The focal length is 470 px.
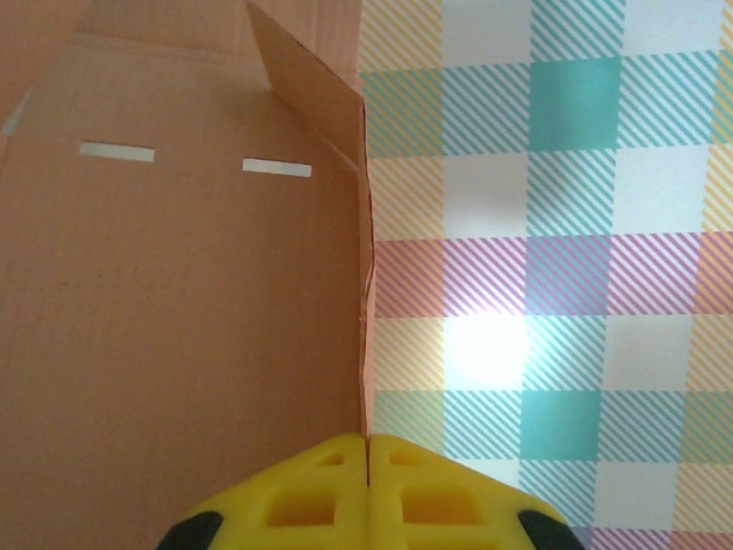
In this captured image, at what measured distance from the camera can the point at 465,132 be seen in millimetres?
489

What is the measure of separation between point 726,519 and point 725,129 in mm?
435

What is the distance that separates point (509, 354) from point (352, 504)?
0.49 meters

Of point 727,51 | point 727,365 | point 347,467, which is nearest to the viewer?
point 347,467

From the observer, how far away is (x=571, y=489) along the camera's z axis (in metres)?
0.55

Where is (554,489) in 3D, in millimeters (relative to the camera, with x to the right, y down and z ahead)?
(222, 254, 555)

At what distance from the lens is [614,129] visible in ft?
1.56

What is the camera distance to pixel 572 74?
470 millimetres

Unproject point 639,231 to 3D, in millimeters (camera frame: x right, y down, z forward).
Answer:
(283, -45, 491)

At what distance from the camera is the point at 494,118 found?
0.48 meters

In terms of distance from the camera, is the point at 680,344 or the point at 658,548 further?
the point at 658,548

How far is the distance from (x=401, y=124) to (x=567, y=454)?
417 millimetres

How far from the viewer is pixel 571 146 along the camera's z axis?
482mm

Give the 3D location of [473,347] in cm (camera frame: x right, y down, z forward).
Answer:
(12.0, 8.1, 53.2)

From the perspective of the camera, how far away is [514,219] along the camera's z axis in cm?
50.1

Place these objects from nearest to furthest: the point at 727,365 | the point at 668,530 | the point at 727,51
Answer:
the point at 727,51, the point at 727,365, the point at 668,530

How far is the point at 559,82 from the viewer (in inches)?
18.59

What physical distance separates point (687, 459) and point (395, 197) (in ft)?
1.45

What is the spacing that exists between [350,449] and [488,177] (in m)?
0.45

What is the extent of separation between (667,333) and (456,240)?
24.9 cm

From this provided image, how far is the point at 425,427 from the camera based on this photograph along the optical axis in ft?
1.82

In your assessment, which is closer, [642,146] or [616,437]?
[642,146]

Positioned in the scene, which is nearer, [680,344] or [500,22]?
[500,22]
